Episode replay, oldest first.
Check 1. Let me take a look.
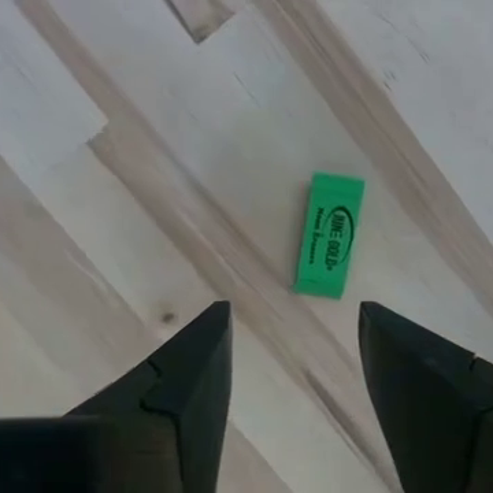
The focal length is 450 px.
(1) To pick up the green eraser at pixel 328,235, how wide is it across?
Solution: 0.019 metres
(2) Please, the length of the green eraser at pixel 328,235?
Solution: 0.047 metres
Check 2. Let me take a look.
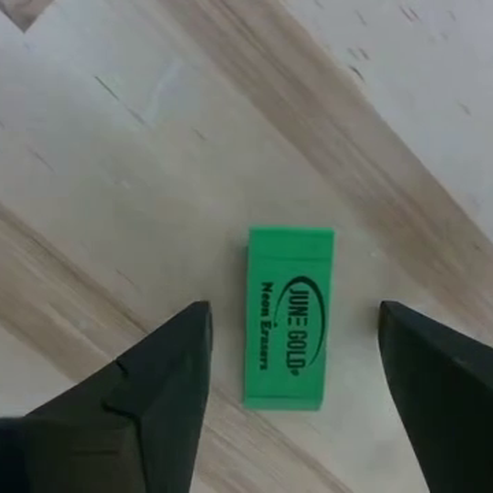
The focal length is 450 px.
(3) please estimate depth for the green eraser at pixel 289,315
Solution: 0.105 metres
